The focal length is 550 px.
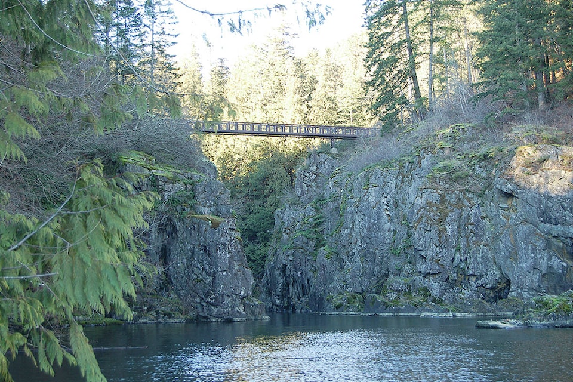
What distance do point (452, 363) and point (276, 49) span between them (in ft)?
183

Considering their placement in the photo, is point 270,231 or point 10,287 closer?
point 10,287

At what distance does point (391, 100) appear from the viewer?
153 ft

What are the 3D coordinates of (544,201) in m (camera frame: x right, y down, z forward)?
(13.72, 0.56, 29.44)

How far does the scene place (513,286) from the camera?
29188 mm

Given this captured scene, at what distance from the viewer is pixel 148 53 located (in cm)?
3931

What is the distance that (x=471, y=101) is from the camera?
38188 millimetres

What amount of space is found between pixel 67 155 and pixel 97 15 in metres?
11.9

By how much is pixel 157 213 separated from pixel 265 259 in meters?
19.7

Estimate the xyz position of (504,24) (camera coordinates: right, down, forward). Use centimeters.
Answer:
(1345, -1027, 3416)

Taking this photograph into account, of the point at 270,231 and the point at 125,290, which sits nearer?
the point at 125,290

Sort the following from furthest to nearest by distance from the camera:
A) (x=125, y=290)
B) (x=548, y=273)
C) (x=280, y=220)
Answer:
1. (x=280, y=220)
2. (x=548, y=273)
3. (x=125, y=290)

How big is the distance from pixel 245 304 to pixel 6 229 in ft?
91.2

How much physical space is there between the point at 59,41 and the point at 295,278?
37.8 meters

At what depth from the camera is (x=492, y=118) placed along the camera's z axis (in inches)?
1416

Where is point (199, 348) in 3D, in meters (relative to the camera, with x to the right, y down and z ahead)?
(-3.13, 5.67, 19.92)

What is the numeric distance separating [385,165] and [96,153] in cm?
2012

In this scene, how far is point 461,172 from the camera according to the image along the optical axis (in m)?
34.5

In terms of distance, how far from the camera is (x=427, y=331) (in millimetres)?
23188

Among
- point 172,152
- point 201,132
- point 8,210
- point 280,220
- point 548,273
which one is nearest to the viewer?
point 201,132

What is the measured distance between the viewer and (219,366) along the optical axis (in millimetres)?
15953

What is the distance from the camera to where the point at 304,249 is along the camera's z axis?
44.4 m
